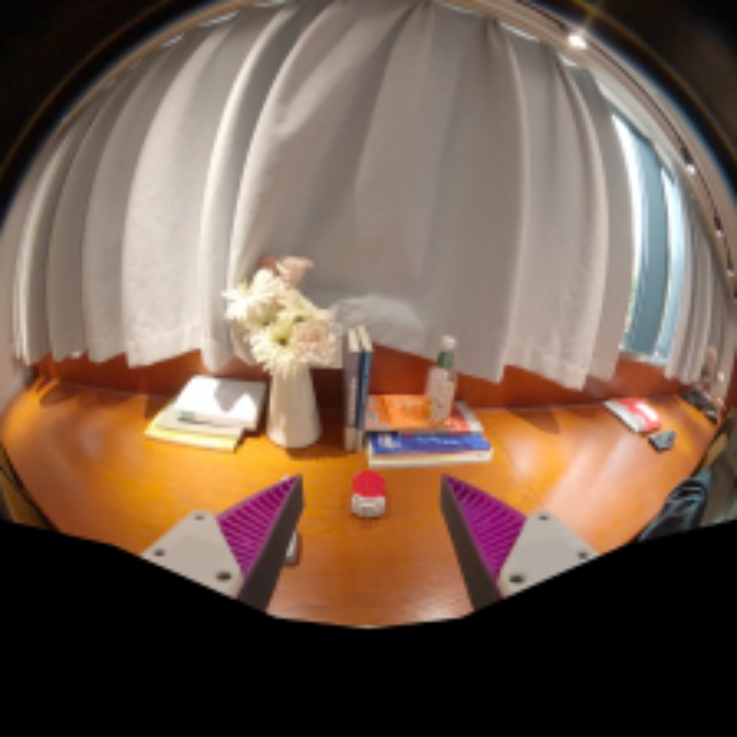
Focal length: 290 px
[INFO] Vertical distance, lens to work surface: 17.0 inches
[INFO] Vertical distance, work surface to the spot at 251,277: 14.5 inches
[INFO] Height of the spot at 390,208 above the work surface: 20.8 inches
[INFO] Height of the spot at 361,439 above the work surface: 1.3 inches
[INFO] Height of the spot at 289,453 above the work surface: 0.0 inches
